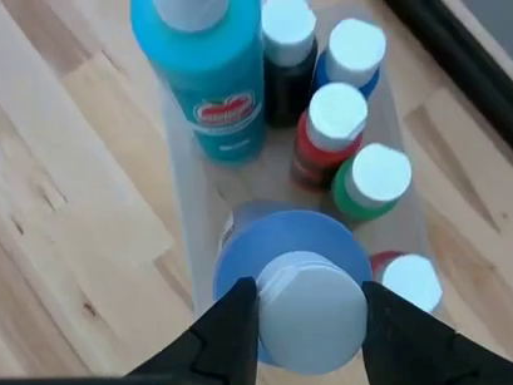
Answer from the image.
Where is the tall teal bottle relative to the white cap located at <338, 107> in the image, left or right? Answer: left
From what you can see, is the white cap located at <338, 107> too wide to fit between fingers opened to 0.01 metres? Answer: Yes
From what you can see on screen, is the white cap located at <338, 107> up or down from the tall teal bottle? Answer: down
